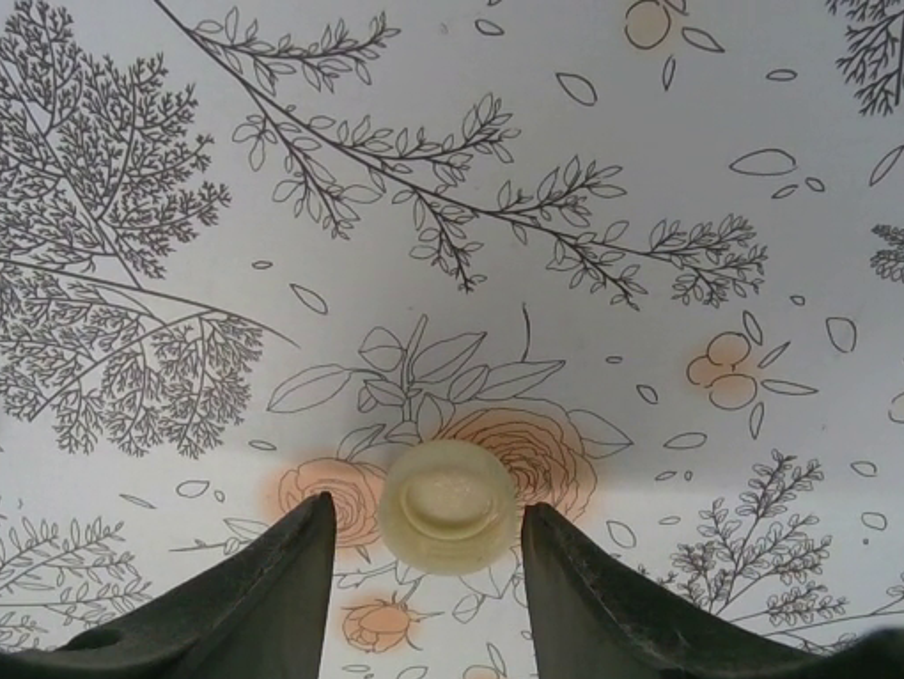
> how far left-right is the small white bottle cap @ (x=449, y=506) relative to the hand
Right: 0.5 cm.
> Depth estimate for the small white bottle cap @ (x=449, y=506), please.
Roughly 15.5 cm.
